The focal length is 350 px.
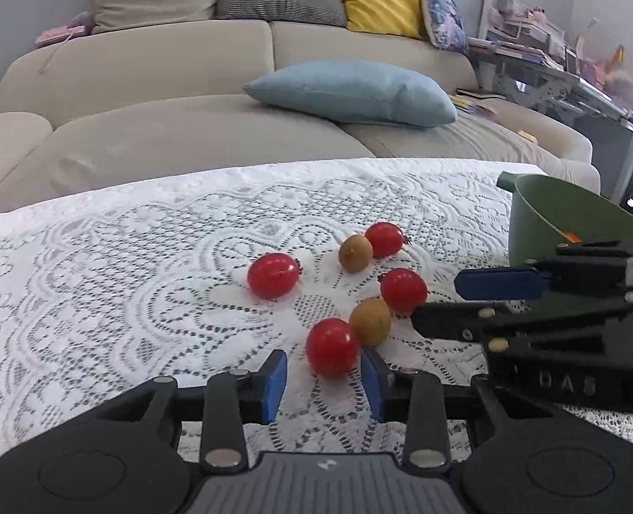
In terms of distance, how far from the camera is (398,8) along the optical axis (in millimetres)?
1128

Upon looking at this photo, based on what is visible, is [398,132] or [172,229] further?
[398,132]

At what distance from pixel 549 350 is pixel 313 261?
0.658 feet

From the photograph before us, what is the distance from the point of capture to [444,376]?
0.187 meters

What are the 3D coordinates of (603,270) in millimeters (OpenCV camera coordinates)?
(136, 4, 124)

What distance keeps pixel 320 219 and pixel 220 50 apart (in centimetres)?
94.2

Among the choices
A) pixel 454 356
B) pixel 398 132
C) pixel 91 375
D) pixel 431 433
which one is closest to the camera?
pixel 431 433

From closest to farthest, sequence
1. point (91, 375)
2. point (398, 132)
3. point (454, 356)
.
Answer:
point (91, 375) → point (454, 356) → point (398, 132)

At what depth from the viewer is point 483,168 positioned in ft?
1.825

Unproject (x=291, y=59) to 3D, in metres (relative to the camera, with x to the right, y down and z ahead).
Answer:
(-0.090, -0.683, 1.060)

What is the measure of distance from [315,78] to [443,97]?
0.906 ft

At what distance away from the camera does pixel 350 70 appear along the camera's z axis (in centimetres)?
67.8

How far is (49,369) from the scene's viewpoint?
0.158 meters

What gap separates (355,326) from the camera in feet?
0.643

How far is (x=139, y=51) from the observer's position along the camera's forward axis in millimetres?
848

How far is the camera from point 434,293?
9.93 inches

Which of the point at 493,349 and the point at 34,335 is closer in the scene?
the point at 493,349

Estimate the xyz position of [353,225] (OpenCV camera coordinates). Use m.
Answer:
(0.035, -0.030, 0.328)

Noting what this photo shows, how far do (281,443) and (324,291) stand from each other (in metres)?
0.119

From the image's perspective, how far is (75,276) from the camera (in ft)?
0.760

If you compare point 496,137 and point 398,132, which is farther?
point 496,137

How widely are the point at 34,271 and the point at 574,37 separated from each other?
293.0 centimetres

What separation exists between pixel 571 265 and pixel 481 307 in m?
0.059
